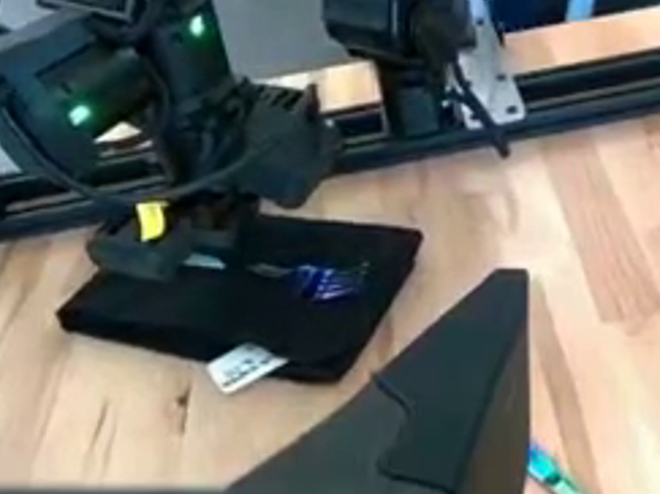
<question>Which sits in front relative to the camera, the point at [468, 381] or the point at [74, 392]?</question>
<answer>the point at [468, 381]</answer>
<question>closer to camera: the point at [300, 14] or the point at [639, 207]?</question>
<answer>the point at [639, 207]</answer>
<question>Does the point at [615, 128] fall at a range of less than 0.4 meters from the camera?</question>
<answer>no</answer>
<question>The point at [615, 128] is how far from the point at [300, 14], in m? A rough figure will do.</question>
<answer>approx. 2.44 meters</answer>
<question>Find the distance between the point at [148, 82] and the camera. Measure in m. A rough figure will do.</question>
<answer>approx. 0.52 meters</answer>
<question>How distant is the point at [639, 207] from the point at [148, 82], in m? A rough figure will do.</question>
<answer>approx. 0.35 meters</answer>
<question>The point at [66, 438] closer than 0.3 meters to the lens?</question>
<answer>no</answer>
